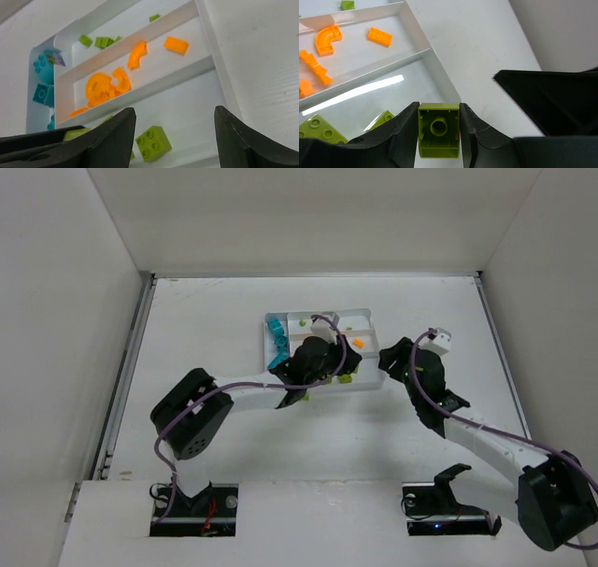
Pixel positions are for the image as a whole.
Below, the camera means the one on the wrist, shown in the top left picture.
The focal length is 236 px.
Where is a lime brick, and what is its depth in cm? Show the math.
Pixel: (153, 143)
Endpoints: (146, 130), (160, 157)
Span in the image = √((160 − 146)² + (157 − 130)²) = 30 px
True span ≈ 3.6 cm
Distance = focal length × true span / span in the image = 236 × 3.6 / 30 = 28.3 cm
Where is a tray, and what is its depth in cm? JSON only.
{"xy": [201, 7], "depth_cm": 28.9}
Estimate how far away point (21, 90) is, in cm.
49.4
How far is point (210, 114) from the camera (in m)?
0.272
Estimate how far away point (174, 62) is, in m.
0.314
